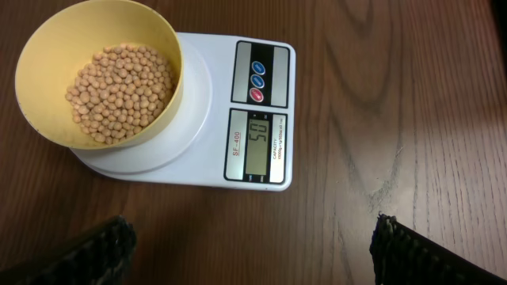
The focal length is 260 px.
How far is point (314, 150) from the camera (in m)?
0.258
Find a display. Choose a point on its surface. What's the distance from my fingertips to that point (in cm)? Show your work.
Where the fingertips would meet: pixel (252, 233), depth ≈ 9.5 cm
Display: pixel (257, 142), depth ≈ 24.0 cm
Forward = object depth - fingertip depth = 24.0 - 9.5 = 14.5 cm
Right of the fingertips ≈ 0.4 cm
Down from the fingertips ≈ -3.3 cm
Straight-line distance = √(forward² + right² + down²) = √(14.5² + 0.4² + (-3.3)²) = 14.9 cm
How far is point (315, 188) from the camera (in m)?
0.249
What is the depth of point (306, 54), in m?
0.283
